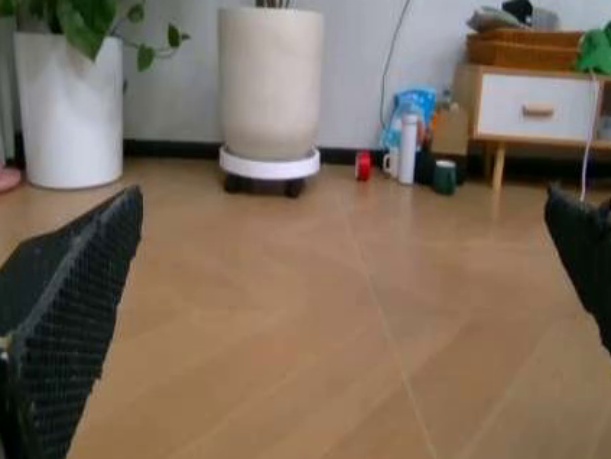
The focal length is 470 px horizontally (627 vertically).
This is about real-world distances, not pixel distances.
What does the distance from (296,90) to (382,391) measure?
91.6 centimetres

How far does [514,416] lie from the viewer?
794 mm

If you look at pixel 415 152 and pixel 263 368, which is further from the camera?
pixel 415 152

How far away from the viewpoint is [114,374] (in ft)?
2.657

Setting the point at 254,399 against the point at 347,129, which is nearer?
the point at 254,399

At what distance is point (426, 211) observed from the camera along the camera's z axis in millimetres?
1663

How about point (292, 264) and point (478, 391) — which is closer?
point (478, 391)

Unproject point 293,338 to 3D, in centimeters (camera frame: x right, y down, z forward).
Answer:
(-2.4, 16.3, 94.7)

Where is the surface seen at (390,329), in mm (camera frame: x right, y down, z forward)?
(178, 156, 992)

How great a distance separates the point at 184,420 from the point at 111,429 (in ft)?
0.349

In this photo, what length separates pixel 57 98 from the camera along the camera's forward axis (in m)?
1.565

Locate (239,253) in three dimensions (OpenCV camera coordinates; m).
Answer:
(-0.181, 0.047, 1.271)

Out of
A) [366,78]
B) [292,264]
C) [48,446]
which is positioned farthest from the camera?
[366,78]

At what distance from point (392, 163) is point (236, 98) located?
2.481 feet

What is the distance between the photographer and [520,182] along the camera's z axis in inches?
82.32

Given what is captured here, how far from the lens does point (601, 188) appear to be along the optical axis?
211.5cm

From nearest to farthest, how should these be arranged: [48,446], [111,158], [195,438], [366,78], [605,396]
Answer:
[48,446] → [195,438] → [605,396] → [111,158] → [366,78]

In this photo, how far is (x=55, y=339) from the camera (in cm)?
8.0

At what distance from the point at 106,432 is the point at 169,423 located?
92 millimetres

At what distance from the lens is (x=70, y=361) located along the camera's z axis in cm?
8.5

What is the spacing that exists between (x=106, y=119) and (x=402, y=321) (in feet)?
4.018

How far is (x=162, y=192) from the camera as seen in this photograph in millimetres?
1664

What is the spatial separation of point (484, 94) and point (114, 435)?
5.500 feet
